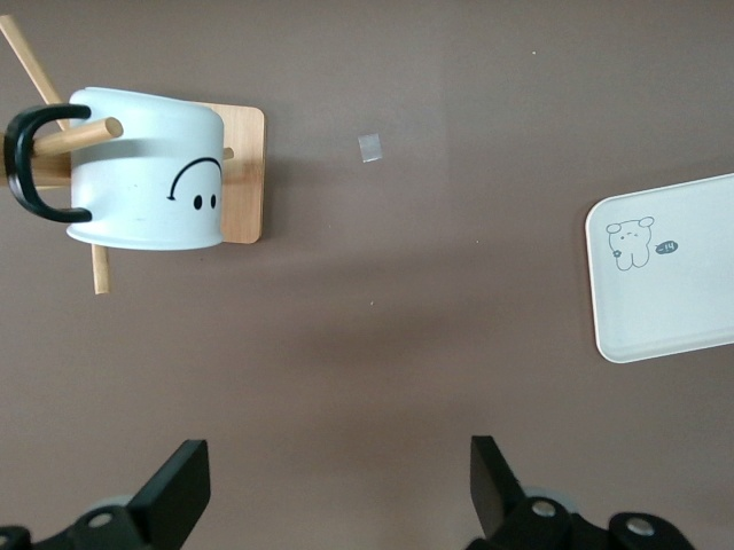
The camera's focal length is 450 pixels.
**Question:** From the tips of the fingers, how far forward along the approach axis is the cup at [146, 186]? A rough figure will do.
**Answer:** 8 centimeters

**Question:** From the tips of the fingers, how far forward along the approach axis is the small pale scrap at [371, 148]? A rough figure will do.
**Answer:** 38 centimeters

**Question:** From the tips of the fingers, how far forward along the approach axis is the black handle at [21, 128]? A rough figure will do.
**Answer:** 5 centimeters

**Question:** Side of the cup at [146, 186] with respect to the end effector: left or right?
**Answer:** left

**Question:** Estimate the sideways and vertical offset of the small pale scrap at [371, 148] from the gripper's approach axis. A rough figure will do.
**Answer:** right 1 centimeter / up 19 centimeters

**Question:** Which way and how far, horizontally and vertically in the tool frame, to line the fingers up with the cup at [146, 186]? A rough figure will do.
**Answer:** left 11 centimeters, up 11 centimeters

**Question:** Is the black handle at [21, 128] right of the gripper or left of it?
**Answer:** left

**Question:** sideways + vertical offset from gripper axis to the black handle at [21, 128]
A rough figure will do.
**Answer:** left 15 centimeters, up 13 centimeters

